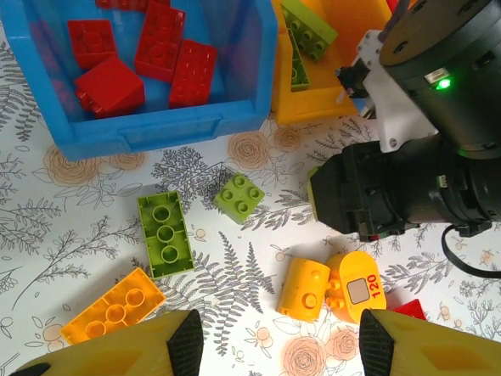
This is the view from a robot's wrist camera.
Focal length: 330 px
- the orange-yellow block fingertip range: 180 mm
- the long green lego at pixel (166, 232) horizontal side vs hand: left
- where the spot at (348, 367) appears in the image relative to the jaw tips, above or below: below
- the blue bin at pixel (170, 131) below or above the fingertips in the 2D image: above
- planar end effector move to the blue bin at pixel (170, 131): 81 mm to the left, 13 mm up
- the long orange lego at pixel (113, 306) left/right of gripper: left
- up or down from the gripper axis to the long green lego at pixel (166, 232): down
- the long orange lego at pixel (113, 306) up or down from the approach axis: down
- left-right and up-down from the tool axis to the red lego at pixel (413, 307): 125 mm to the right, 145 mm down
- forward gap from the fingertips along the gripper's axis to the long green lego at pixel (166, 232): 150 mm
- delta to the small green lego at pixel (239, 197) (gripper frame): 32 mm to the left, 45 mm down, 184 mm forward
